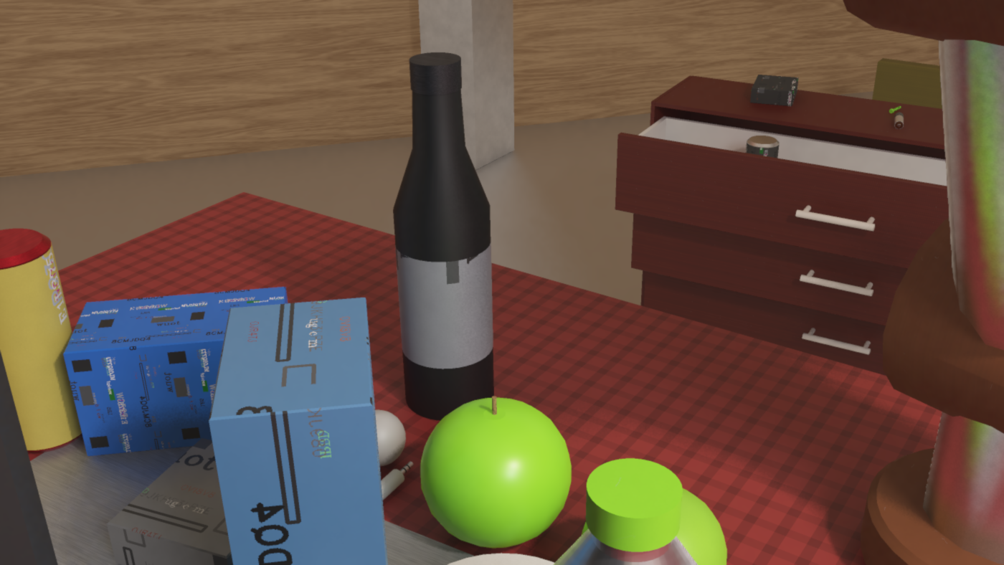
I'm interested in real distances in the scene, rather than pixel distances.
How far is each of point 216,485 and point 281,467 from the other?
183 millimetres

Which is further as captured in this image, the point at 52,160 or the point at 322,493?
the point at 52,160

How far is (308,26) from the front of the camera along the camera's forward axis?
3.772 m

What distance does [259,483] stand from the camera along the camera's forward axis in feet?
1.364

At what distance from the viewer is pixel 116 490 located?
62.1cm

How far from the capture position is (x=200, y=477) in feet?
1.917

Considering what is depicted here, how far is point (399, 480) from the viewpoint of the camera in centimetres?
61.6

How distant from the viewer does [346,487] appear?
423mm

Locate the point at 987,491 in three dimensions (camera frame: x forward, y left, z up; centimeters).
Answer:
(49.5, -23.0, -9.9)

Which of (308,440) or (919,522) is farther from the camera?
(919,522)

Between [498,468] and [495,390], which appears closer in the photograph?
[498,468]

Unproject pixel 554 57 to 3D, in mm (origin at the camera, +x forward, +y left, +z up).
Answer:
(4063, -205, 877)

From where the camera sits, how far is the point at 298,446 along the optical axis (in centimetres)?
41.1

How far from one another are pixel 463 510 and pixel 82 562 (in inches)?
8.37

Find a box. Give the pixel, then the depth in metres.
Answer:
(151, 367), 0.630 metres

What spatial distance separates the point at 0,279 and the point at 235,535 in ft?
0.882

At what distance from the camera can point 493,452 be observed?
533mm

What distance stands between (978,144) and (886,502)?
0.751ft
